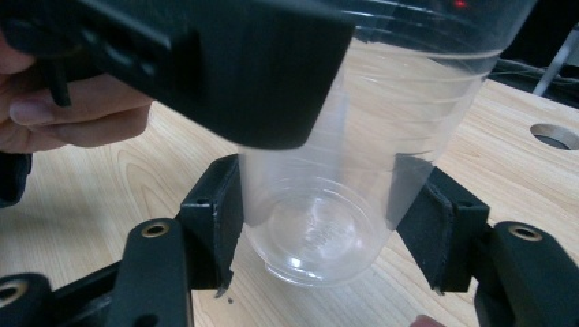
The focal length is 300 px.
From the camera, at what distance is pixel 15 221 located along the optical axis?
250 millimetres

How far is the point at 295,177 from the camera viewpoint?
8.7 centimetres

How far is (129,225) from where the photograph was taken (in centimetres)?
24.8

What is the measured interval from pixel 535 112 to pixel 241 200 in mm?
442

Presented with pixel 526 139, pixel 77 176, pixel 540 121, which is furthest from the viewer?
pixel 540 121

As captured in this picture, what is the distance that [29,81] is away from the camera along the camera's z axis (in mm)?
118

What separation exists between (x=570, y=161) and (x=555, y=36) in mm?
1857

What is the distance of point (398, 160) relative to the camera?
0.272ft

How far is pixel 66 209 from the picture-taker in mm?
260

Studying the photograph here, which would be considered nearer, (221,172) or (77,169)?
(221,172)

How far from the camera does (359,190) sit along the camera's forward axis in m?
0.08

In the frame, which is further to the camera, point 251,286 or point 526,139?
point 526,139

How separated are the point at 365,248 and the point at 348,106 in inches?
2.19

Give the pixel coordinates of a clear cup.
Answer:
(342, 169)

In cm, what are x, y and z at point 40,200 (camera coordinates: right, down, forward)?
(-22.5, 3.4, 26.7)

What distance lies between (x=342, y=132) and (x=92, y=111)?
10.4cm

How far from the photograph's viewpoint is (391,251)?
9.09 inches

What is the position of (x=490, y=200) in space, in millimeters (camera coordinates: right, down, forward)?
(184, 35, 269)
